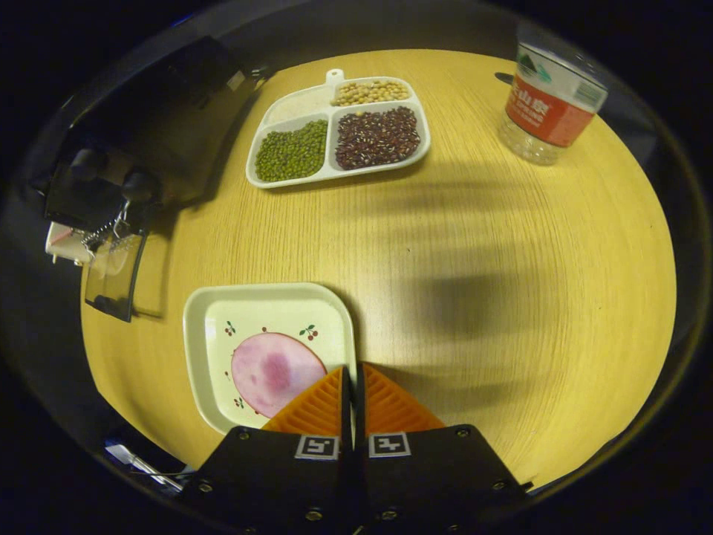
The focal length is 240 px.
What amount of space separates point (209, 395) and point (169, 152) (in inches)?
9.70

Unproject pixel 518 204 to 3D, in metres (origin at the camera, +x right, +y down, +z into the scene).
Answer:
(0.113, -0.050, 0.132)

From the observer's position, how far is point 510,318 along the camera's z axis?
122 mm

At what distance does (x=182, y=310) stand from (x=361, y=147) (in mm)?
242

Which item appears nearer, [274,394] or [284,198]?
[274,394]

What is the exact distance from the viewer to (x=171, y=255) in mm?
217

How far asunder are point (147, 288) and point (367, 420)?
32.3cm

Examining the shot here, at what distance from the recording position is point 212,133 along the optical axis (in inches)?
7.03

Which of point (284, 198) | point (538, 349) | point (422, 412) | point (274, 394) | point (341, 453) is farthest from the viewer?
point (284, 198)

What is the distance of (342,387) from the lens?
0.11 meters

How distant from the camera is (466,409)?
0.381 feet

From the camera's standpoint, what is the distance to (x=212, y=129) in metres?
0.18

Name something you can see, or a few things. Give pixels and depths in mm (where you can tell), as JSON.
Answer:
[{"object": "plate", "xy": [205, 326], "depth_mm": 173}, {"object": "oven", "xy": [154, 126]}]

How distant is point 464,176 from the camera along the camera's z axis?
146 millimetres

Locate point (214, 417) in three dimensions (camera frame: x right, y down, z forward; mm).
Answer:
(-126, 151, 143)

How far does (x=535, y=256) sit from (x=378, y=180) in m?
0.12

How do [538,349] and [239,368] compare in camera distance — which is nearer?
[538,349]

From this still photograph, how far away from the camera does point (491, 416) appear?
0.360ft
